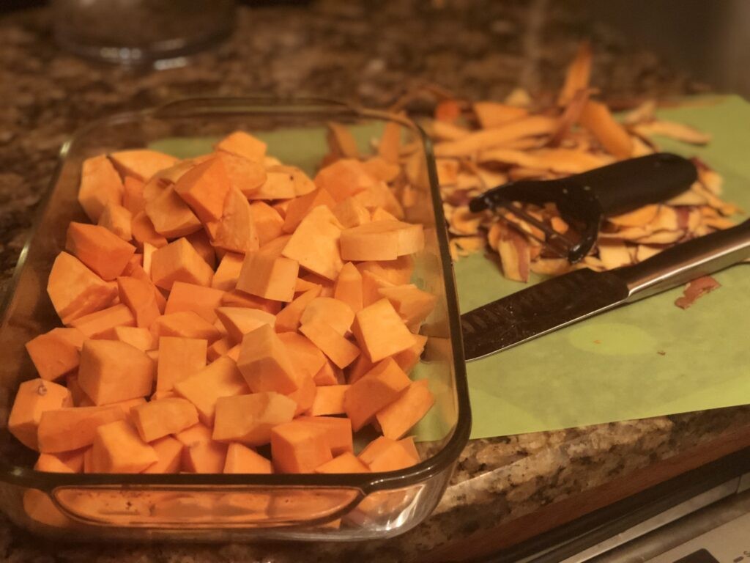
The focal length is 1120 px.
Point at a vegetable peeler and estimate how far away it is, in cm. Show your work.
Position in the image: (592, 197)
Edge pixels: (473, 211), (696, 173)
Span in pixels = sqrt((696 - 473)^2 + (211 - 173)^2) = 226 px
True span: about 12.7 cm
Depth = focal length * true span / span in pixels = 1120 * 12.7 / 226 = 62.9 cm
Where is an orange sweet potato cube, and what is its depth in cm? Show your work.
Position in the image: (73, 427)
Edge pixels: (39, 439), (121, 410)
Span in pixels = sqrt((121 - 39)^2 + (439 - 410)^2) = 87 px
True span: about 3.8 cm
Depth = focal length * true span / span in pixels = 1120 * 3.8 / 87 = 48.9 cm
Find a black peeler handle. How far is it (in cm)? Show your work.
Position in the image: (637, 181)
Edge pixels: (565, 181), (696, 170)
Span in pixels = sqrt((696 - 565)^2 + (181 - 170)^2) = 131 px
True span: about 7.5 cm
Depth = focal length * true span / span in pixels = 1120 * 7.5 / 131 = 64.1 cm
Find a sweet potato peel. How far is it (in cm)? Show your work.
Position in the image: (696, 290)
Edge pixels: (675, 304), (715, 279)
Span in pixels = sqrt((715 - 675)^2 + (304 - 279)^2) = 47 px
True span: about 2.5 cm
Depth = focal length * true span / span in pixels = 1120 * 2.5 / 47 = 59.6 cm
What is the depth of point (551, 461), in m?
0.517
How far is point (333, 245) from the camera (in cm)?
55.0
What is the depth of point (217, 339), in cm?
52.8
